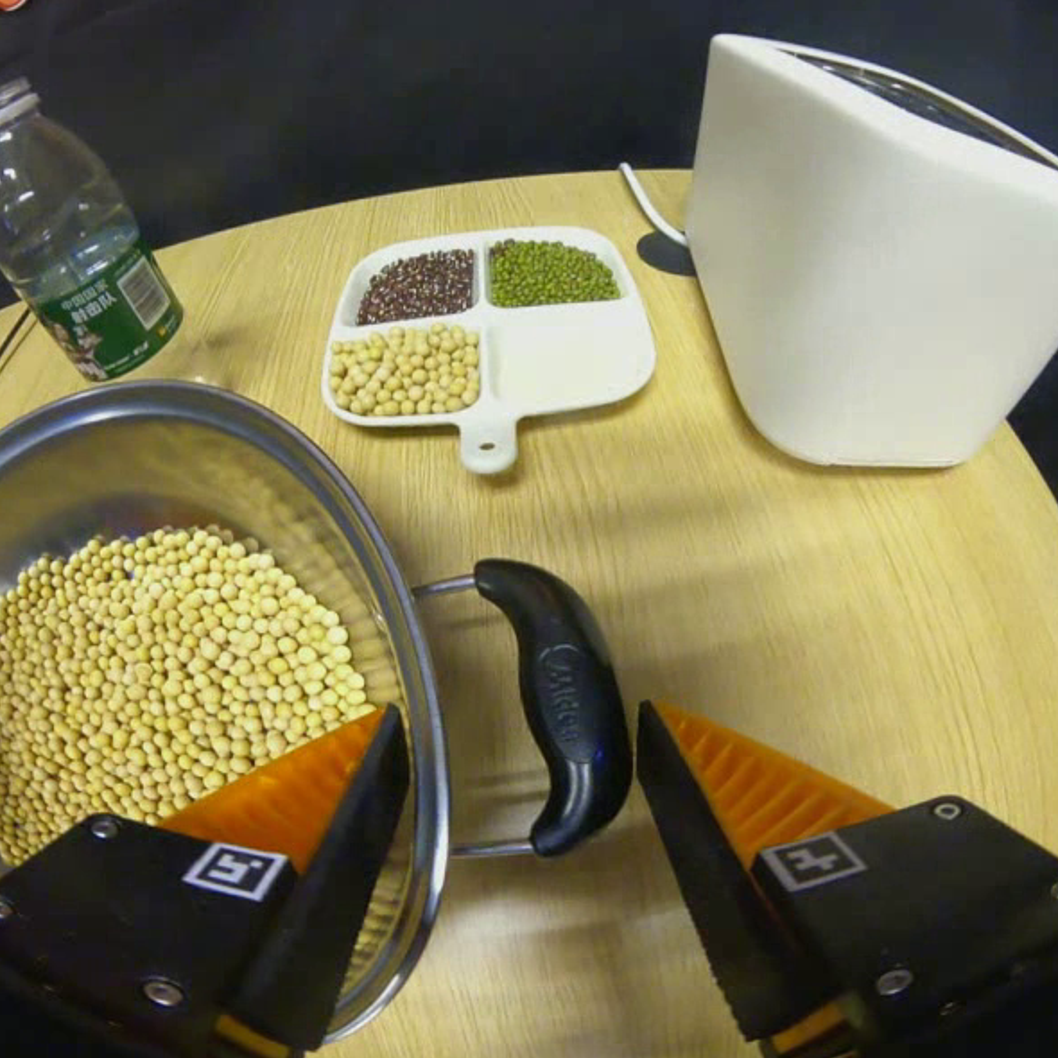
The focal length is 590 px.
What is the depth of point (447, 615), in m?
0.200
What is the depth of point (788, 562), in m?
0.197
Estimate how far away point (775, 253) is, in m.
0.172
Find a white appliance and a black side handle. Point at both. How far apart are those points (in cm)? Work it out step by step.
White appliance: pixel (902, 237), depth ≈ 11.7 cm
Black side handle: pixel (574, 712), depth ≈ 12.5 cm
Offset in the image plane ≈ 16.6 cm
Depth offset = 12.5 − 11.7 = 0.8 cm
Straight-line distance = √(offset in the image plane² + depth offset²) = √(16.6² + 0.8²) = 16.6 cm
